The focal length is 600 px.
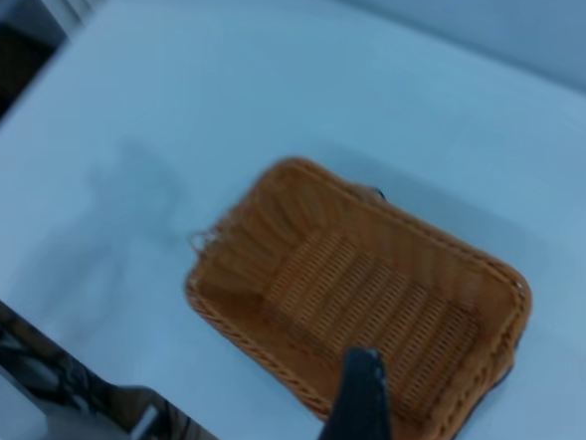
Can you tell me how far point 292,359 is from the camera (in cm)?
60.5

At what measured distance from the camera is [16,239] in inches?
33.67

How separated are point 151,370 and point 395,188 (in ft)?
1.22

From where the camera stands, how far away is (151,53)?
37.17 inches

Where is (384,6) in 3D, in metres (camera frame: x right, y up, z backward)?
(0.130, 0.303, -0.865)

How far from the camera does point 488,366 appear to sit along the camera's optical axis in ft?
1.63

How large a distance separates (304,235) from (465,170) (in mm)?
219

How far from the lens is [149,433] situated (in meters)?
1.57

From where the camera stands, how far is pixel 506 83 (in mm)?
786

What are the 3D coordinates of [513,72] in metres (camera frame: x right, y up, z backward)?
(0.286, 0.192, -0.790)

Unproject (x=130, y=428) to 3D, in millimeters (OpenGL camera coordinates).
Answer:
(-426, -549, -1604)

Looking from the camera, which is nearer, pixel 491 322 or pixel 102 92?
pixel 491 322

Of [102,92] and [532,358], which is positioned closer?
[532,358]

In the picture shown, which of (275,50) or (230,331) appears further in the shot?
(275,50)

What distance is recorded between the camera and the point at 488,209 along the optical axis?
2.365 feet

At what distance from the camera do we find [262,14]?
0.93 m

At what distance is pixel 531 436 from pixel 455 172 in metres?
0.31

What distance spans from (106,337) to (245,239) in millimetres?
245

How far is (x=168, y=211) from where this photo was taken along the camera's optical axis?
818mm

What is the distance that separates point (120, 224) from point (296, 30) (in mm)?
381

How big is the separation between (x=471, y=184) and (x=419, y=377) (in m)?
0.25
